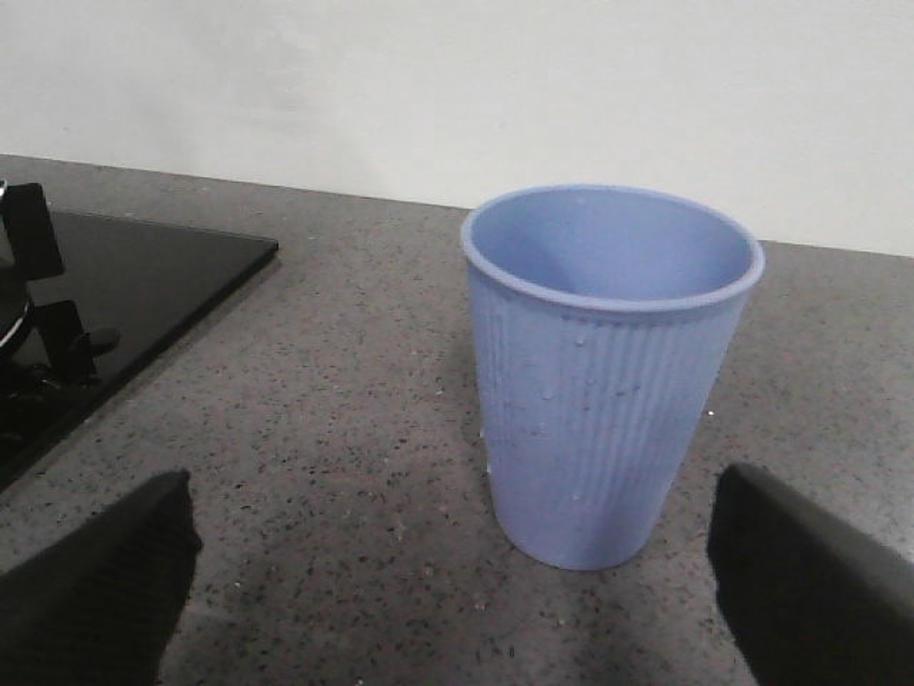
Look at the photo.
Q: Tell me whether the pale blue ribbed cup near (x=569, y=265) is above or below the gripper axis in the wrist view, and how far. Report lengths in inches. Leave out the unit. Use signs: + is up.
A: 0.3
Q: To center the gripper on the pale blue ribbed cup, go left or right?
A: right
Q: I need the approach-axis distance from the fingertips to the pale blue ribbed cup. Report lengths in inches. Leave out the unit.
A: 5.2
